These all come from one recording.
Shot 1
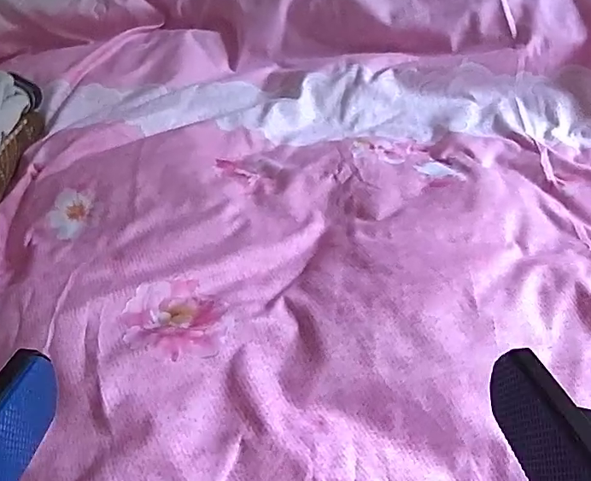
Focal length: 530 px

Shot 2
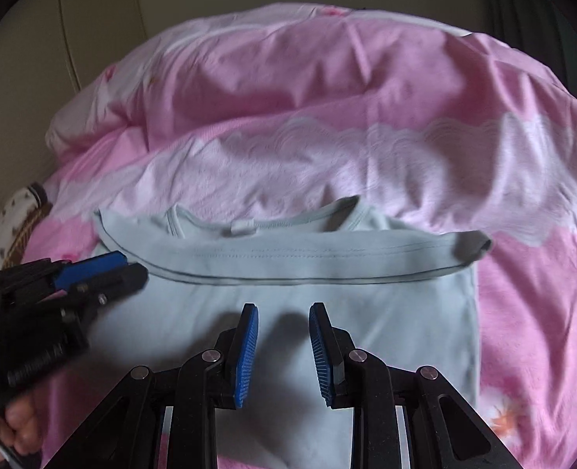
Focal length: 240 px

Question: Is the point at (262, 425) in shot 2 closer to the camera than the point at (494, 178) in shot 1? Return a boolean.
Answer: true

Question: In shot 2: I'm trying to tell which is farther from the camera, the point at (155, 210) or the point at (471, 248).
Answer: the point at (155, 210)

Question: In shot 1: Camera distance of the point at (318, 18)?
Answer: approximately 27.1in

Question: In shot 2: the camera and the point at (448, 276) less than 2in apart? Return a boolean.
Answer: false

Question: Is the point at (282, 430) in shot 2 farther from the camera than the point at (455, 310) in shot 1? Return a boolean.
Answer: false

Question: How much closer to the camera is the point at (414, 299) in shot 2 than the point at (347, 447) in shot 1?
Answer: 7.5in

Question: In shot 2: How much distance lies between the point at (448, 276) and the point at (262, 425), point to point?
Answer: approximately 5.3in

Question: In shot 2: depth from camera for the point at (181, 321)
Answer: approximately 5.1in

